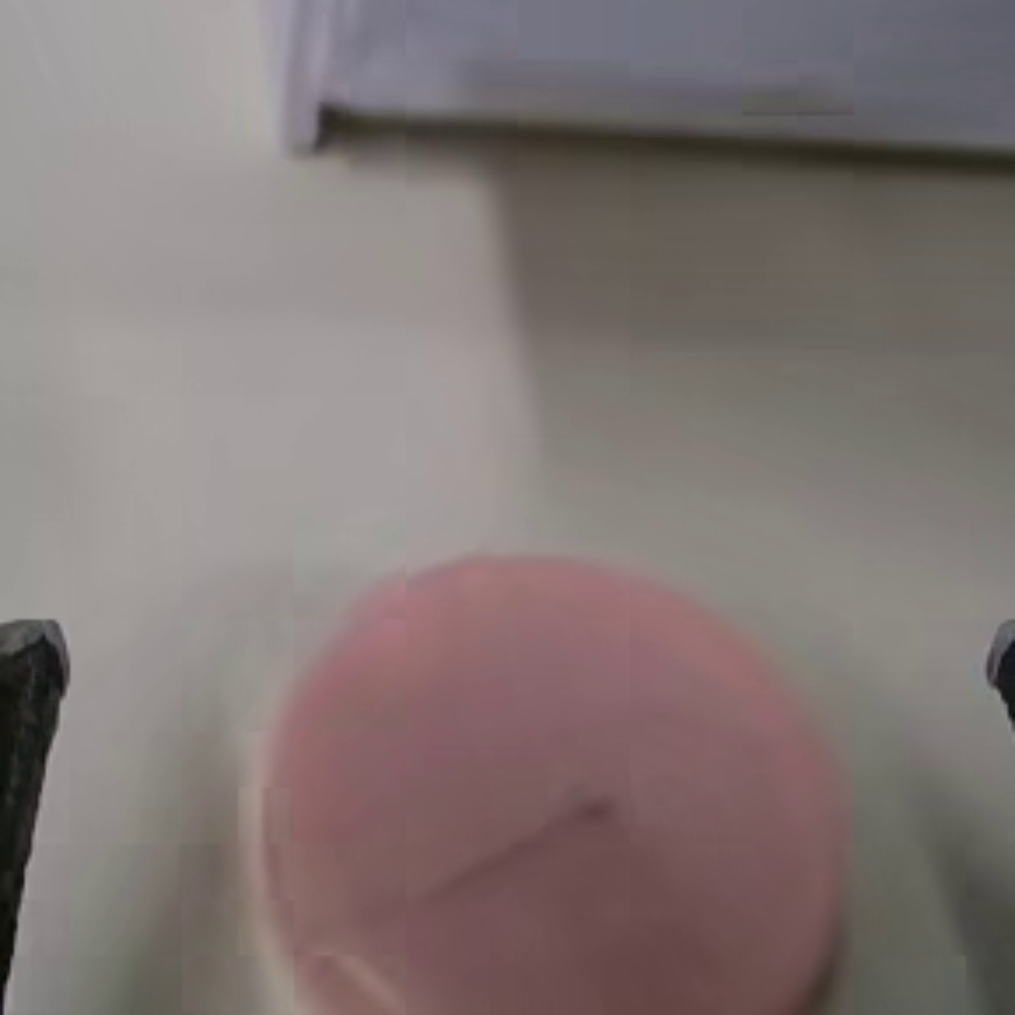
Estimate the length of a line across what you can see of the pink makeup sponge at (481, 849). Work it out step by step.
Actual span ~ 5.7 cm
Endpoints: (256, 841), (840, 862)
Span in pixels = sqrt((840 - 256)**2 + (862 - 841)**2) = 584 px
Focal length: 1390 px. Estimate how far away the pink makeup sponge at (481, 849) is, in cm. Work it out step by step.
Distance from the camera = focal length * actual span / span in pixels = 1390 * 5.7 / 584 = 13.6 cm
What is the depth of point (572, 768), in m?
0.137
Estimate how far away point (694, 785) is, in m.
0.136
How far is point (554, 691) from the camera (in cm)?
14.2
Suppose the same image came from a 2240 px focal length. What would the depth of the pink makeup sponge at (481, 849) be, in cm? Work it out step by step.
Distance from the camera = focal length * actual span / span in pixels = 2240 * 5.7 / 584 = 21.9 cm
